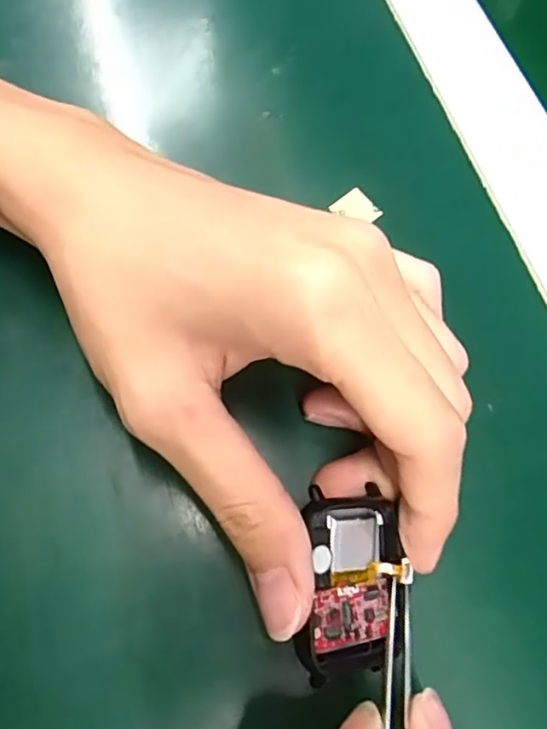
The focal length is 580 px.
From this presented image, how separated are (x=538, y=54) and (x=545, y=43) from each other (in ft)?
0.059

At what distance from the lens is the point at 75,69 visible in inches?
9.39

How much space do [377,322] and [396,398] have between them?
21 millimetres

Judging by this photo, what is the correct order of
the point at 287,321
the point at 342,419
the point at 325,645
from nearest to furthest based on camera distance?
1. the point at 287,321
2. the point at 325,645
3. the point at 342,419

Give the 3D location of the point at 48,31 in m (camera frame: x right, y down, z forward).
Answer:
(-0.105, -0.155, 0.243)

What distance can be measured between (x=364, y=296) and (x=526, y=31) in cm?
93.5

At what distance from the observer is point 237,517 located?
15.4 cm

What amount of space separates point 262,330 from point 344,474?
64 millimetres

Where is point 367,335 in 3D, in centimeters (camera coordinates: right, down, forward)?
(2.1, -0.7, 13.9)

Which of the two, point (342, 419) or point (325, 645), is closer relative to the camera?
point (325, 645)

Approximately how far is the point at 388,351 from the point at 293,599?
6.5cm

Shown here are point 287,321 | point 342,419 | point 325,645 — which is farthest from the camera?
point 342,419

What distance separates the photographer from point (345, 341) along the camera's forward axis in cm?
13.9

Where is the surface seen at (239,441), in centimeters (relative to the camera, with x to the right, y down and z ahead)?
(-1.0, 2.0, 15.7)

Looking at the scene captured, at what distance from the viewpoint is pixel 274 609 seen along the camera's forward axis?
6.01 inches

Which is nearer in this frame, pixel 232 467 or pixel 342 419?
pixel 232 467

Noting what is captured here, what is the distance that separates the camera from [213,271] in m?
0.142

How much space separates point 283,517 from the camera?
154 mm

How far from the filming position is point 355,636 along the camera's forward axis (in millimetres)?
171

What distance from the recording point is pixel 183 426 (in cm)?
15.1

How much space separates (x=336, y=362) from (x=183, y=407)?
41 millimetres

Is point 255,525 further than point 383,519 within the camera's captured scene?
No

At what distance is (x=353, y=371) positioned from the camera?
0.469 ft
